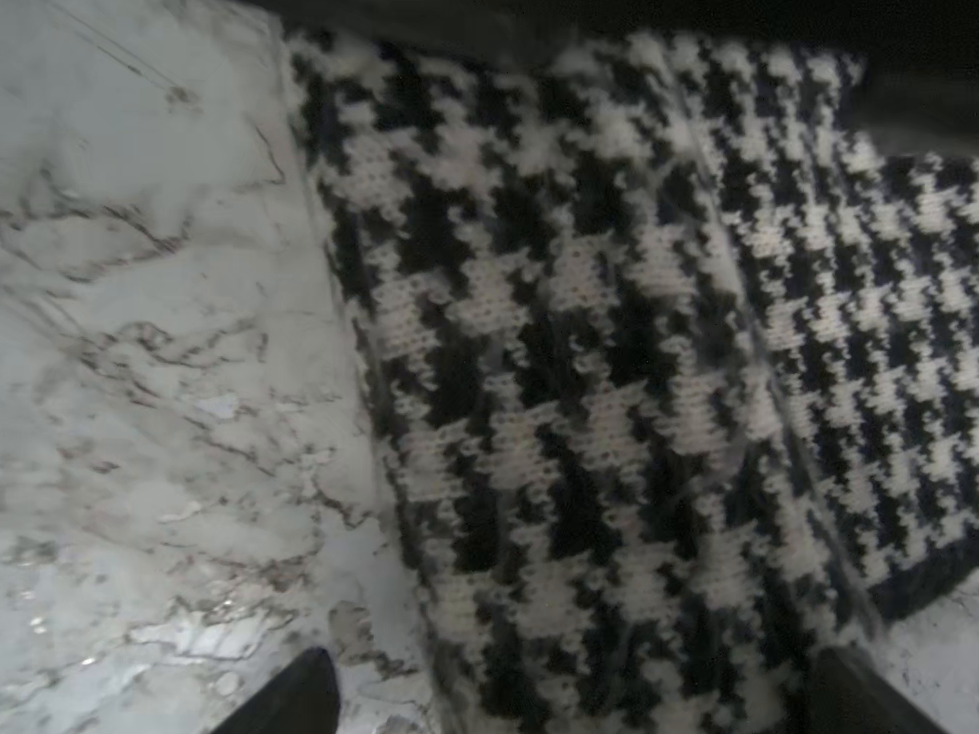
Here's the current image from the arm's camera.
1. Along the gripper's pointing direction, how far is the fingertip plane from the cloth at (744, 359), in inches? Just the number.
1.1
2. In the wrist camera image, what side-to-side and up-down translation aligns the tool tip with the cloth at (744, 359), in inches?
right: 1.4; up: 2.0
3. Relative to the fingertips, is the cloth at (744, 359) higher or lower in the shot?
higher
